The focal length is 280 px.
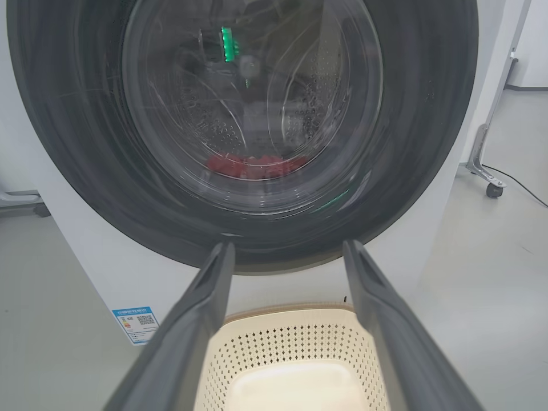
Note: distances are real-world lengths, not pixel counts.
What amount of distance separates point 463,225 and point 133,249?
0.888 meters

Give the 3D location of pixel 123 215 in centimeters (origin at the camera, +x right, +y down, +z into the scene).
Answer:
(-17.5, 1.2, 32.7)

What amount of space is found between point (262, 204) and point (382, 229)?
0.167m

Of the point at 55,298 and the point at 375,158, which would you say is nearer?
the point at 375,158

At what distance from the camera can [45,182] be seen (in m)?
0.330

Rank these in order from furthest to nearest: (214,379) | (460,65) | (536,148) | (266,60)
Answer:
(536,148), (214,379), (266,60), (460,65)

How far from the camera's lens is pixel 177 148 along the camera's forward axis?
357 mm

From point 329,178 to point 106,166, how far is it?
0.272 metres

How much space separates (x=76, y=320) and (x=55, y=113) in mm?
548

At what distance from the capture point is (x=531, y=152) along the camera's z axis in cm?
121.9

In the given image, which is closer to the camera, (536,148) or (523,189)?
(523,189)

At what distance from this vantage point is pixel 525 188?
962mm

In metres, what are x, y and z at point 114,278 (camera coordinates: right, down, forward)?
(-0.242, 0.112, 0.427)

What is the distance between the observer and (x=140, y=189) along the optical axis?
12.81 inches

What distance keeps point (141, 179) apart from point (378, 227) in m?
0.303

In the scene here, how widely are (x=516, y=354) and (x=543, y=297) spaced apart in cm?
20.5

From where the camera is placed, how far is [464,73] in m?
0.264

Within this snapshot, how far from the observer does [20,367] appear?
0.526 metres

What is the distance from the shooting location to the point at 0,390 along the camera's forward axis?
492mm

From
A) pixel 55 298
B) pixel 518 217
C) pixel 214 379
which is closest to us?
pixel 214 379

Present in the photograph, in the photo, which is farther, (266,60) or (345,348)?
(345,348)

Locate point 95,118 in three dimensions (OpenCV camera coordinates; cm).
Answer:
(-18.8, -9.2, 29.2)

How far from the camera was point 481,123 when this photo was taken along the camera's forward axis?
0.931 m
